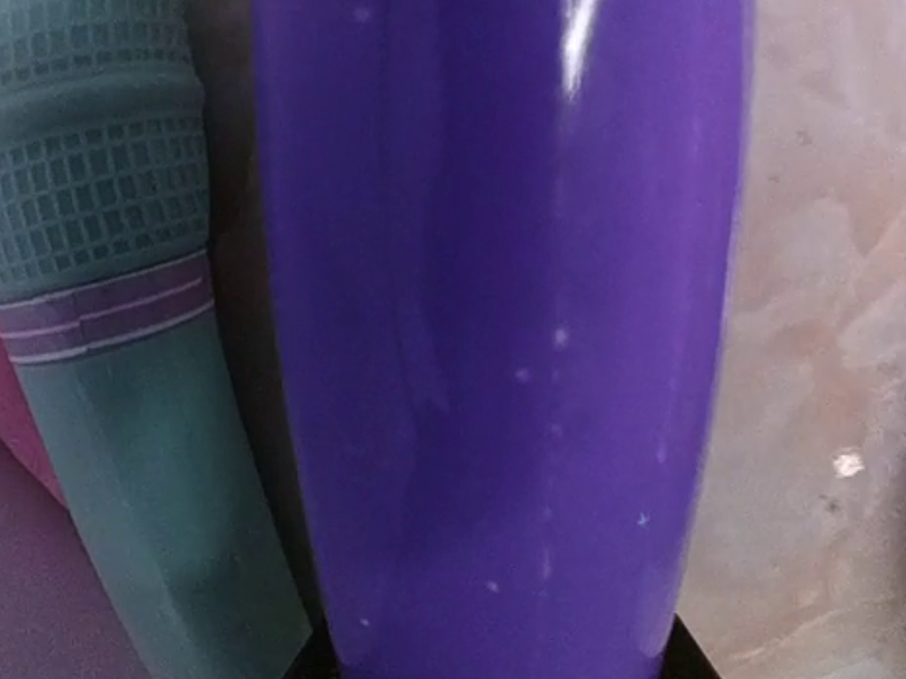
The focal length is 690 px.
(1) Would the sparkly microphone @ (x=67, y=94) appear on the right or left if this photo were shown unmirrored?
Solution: Left
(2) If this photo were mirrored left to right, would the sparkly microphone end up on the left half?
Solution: No
